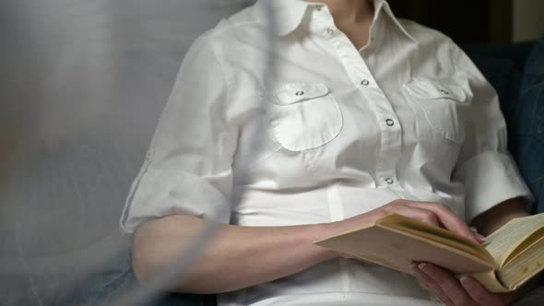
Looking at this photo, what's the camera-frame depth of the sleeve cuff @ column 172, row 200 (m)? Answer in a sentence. The depth is 1.43 meters.
